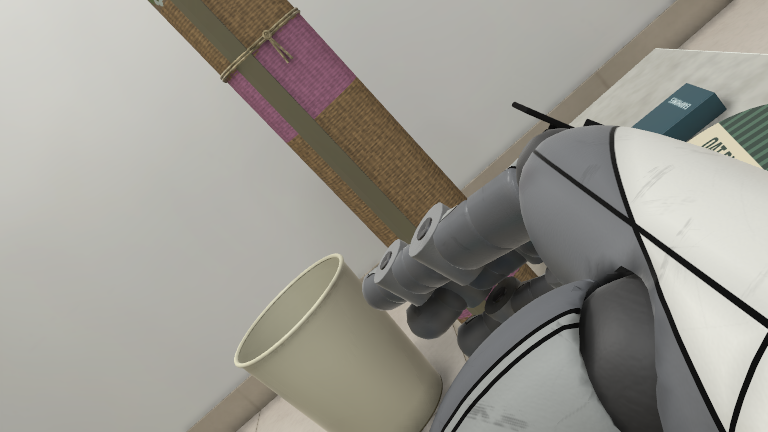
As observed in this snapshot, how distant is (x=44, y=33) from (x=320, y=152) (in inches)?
37.52

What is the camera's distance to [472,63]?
159.2 cm

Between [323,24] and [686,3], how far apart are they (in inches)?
33.07

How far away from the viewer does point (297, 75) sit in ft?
2.96

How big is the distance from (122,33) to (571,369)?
162.8 cm

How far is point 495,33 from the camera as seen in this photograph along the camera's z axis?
157.6cm

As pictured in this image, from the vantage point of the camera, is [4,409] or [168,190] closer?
[168,190]

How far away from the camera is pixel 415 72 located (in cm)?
159.0

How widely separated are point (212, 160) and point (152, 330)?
0.47m

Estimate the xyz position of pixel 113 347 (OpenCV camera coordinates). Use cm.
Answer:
(-68.9, 33.5, 173.3)

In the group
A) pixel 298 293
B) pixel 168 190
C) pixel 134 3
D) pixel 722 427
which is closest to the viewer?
pixel 722 427

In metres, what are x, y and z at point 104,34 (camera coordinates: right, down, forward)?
(-0.627, -0.407, 1.528)

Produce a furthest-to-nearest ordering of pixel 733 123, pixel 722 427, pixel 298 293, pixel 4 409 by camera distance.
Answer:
pixel 4 409 → pixel 298 293 → pixel 733 123 → pixel 722 427

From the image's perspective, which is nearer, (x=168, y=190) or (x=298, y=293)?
(x=298, y=293)

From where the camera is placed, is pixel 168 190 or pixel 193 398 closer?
pixel 168 190

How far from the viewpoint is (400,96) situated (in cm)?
160.3

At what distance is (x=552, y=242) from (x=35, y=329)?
1856 millimetres

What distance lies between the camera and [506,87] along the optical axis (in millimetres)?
1611

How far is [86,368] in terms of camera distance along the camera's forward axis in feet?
5.72

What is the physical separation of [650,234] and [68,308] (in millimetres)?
1824

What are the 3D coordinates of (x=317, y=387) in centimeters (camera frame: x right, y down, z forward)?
(-10.6, 27.4, 108.7)

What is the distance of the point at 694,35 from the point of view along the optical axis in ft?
5.21

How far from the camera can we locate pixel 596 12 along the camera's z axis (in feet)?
5.17
